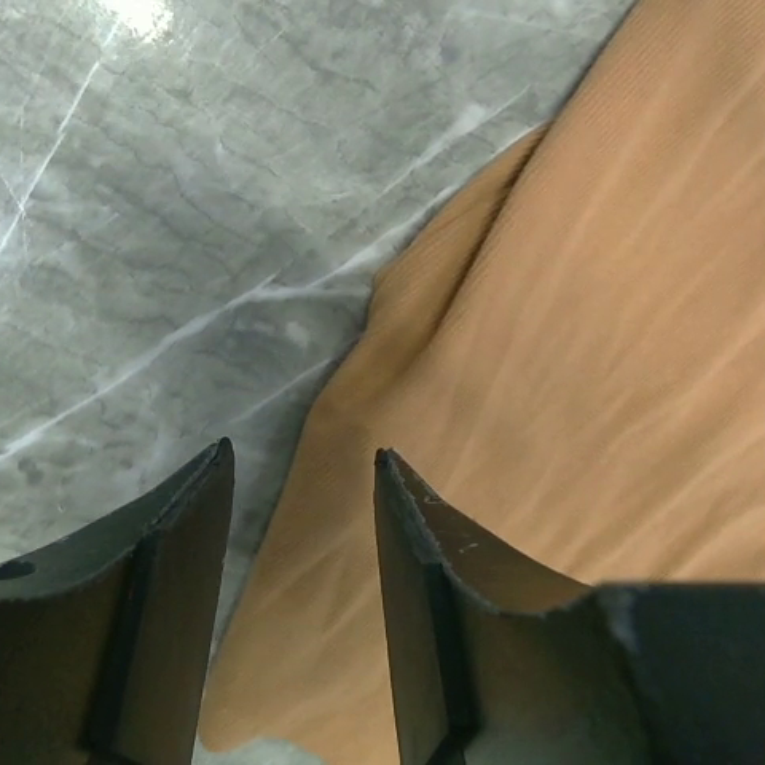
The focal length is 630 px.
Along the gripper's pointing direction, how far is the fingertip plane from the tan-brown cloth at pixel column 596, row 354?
6.2 cm

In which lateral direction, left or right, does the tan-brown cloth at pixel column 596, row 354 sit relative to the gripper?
right

